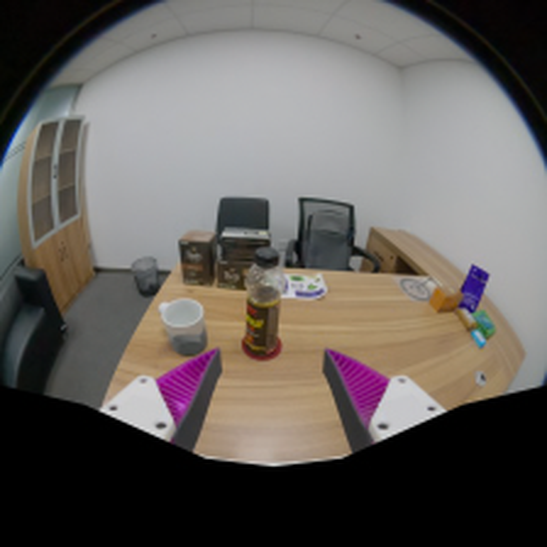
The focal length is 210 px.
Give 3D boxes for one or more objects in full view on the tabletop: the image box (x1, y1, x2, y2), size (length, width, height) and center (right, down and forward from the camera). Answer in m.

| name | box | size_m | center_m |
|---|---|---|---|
| white mug | [159, 298, 208, 357] | [0.095, 0.091, 0.091] | [-0.187, 0.119, 0.420] |

